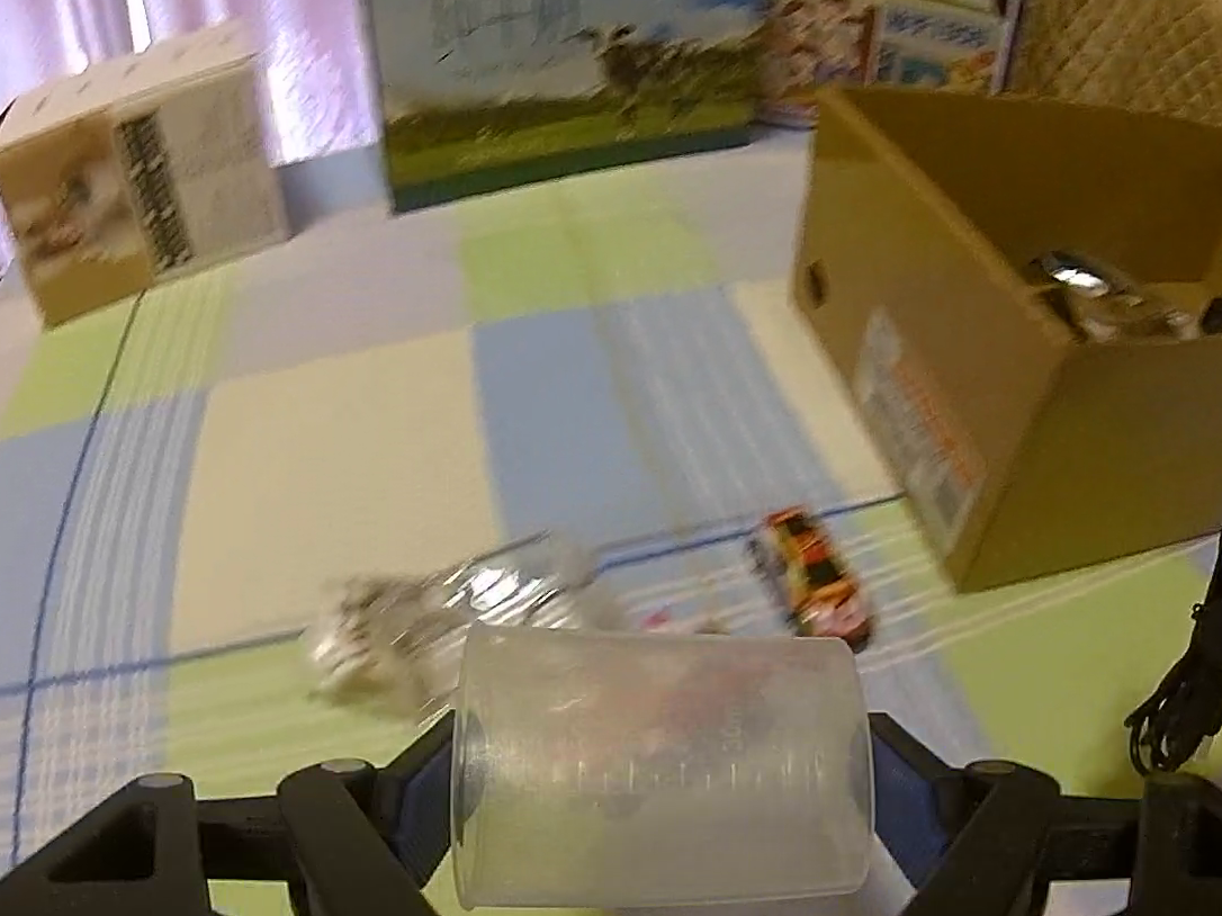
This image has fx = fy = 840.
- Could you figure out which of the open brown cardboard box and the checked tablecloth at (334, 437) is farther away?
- The checked tablecloth
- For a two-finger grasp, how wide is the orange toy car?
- 2.9 cm
